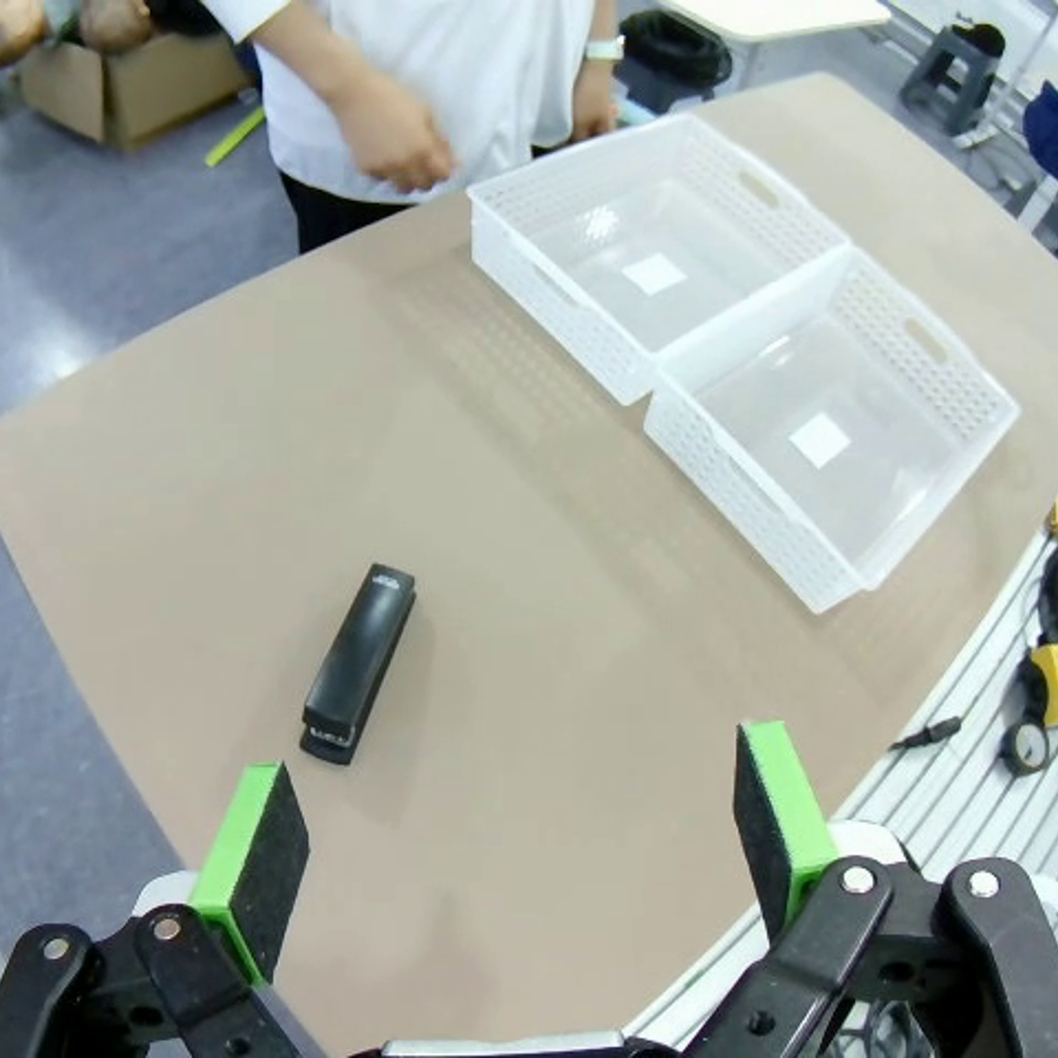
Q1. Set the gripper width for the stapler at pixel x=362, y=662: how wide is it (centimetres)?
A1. 3.4 cm

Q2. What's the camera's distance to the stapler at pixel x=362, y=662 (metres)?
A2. 0.445 m

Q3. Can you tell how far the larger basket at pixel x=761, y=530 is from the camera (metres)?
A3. 0.532 m

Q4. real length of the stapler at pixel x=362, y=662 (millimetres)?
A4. 119 mm

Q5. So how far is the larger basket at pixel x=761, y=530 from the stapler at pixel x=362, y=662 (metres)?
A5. 0.294 m

